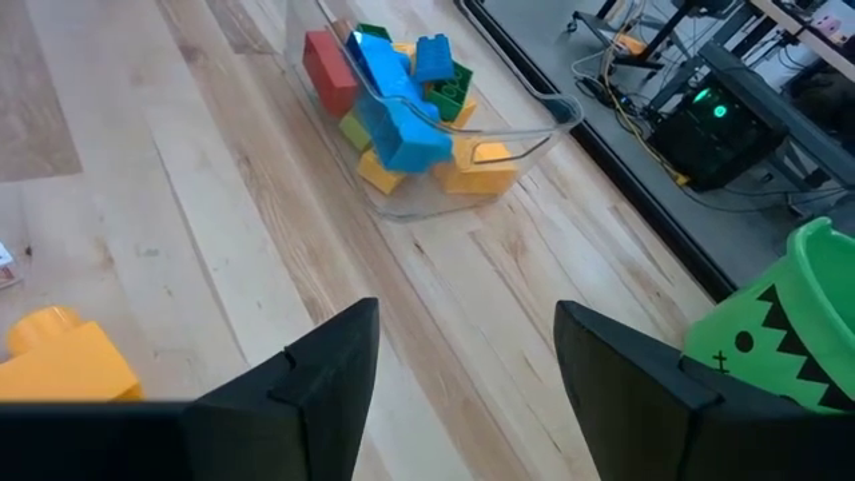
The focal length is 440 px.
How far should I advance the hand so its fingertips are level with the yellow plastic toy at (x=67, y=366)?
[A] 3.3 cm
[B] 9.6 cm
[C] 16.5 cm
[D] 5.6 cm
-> D
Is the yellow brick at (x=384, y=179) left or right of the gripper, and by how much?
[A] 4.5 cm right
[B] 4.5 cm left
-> B
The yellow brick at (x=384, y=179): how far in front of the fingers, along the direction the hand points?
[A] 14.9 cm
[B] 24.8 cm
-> B
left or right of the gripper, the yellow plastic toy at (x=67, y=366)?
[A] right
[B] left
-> B
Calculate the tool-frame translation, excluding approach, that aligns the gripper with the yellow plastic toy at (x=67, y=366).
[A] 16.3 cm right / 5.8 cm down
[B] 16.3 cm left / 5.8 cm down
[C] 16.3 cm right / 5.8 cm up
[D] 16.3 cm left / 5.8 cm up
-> B
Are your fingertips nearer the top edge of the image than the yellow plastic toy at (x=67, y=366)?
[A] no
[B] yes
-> B
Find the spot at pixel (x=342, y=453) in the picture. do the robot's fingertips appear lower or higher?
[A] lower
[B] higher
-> B
